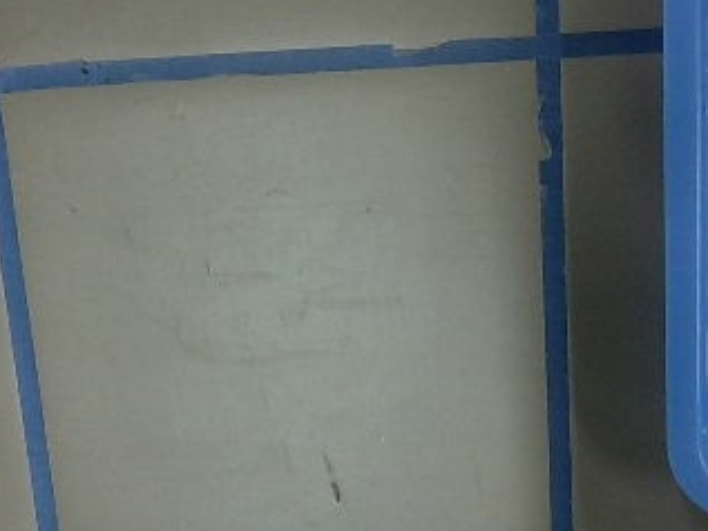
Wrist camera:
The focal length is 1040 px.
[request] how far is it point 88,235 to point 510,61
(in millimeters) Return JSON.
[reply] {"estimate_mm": 200}
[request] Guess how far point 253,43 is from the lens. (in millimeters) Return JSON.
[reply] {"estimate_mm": 437}
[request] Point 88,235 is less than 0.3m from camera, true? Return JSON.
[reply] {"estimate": false}
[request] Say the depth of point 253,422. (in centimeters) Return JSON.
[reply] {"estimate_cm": 47.7}
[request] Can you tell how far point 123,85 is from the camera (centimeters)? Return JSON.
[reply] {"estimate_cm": 44.8}
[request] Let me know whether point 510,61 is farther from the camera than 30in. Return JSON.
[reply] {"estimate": false}
